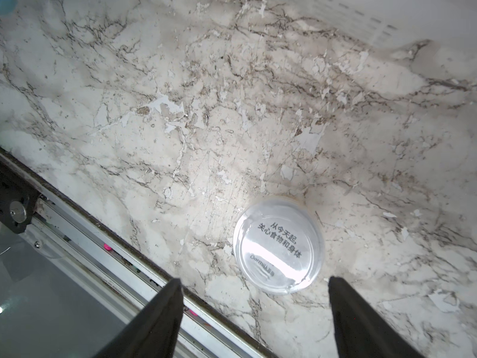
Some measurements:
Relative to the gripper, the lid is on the right.
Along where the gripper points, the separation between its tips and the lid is 2 inches.
